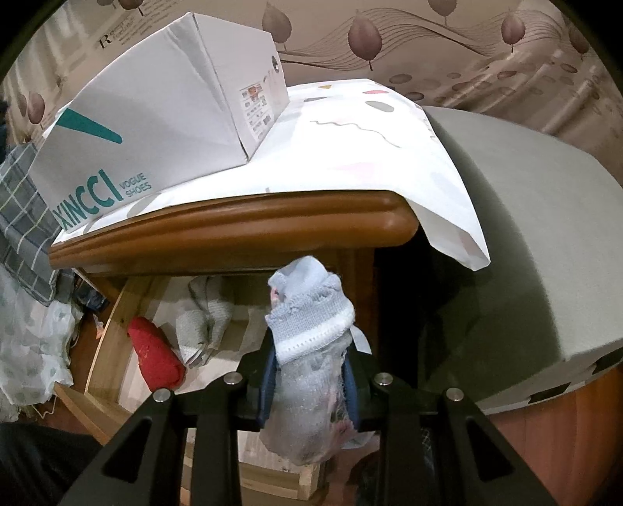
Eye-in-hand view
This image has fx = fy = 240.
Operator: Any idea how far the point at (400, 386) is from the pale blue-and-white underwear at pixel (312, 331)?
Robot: Around 4.4 centimetres, point to point.
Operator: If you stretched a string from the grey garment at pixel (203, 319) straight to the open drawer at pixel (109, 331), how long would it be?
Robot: Around 19.1 centimetres, point to point.
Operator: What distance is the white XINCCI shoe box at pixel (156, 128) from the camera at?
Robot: Depth: 11.3 centimetres.
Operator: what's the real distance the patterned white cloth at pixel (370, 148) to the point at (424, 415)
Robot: Straight line: 13.3 centimetres.
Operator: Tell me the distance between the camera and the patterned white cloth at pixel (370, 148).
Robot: The patterned white cloth at pixel (370, 148) sits about 12.2 centimetres away.
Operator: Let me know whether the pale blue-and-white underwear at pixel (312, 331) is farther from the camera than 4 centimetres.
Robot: yes
